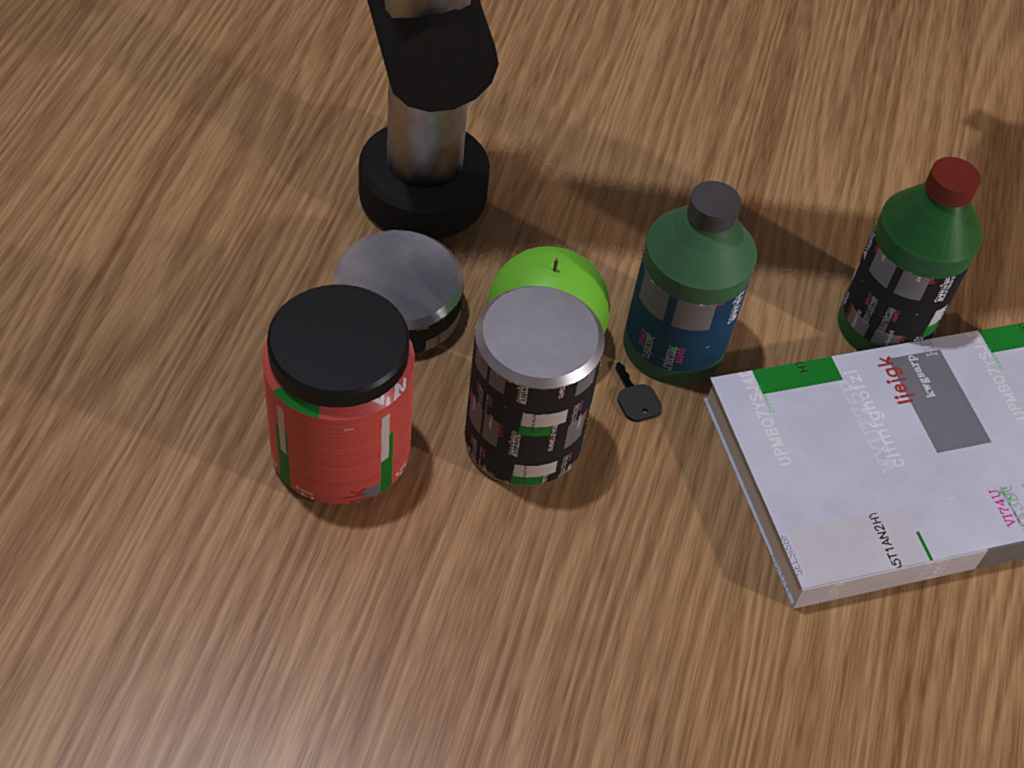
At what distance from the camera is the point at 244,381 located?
0.89 metres

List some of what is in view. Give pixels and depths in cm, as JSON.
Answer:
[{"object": "jar", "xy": [339, 393], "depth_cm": 75.3}, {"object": "key", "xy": [637, 398], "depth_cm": 90.4}]

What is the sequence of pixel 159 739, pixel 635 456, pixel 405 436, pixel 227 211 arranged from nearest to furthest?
1. pixel 159 739
2. pixel 405 436
3. pixel 635 456
4. pixel 227 211

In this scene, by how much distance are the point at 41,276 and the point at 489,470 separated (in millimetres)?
329

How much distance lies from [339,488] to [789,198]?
41.8 cm

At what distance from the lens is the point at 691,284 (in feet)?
2.75

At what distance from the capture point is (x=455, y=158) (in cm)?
94.5

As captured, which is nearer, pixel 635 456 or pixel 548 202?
pixel 635 456

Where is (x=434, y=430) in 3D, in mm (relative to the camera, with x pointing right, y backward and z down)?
(-49, -880, 29)

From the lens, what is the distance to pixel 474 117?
105.0 cm

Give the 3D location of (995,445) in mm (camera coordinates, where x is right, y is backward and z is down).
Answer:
(304, -882, 39)

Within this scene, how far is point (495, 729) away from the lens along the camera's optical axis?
0.77m

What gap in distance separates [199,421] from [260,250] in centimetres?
14.5

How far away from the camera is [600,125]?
3.468 ft

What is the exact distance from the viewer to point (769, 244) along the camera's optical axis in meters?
1.00

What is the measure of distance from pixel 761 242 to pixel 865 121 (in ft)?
0.54

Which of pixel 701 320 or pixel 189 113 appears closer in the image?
pixel 701 320

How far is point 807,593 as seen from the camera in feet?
2.67
